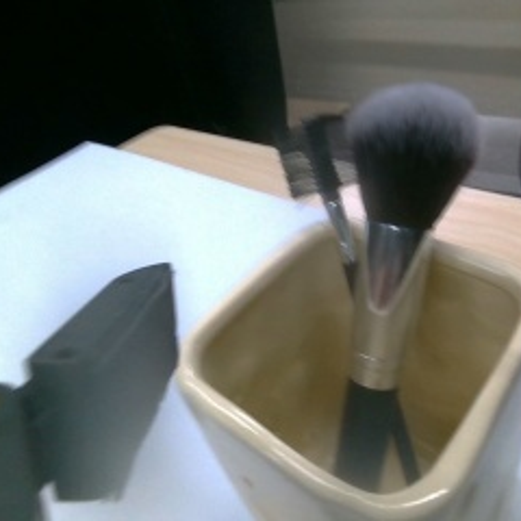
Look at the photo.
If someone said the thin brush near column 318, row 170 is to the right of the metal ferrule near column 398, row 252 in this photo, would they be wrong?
Yes.
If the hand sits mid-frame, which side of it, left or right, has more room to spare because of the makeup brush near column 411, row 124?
Left.
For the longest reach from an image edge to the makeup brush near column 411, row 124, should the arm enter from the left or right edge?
Left.
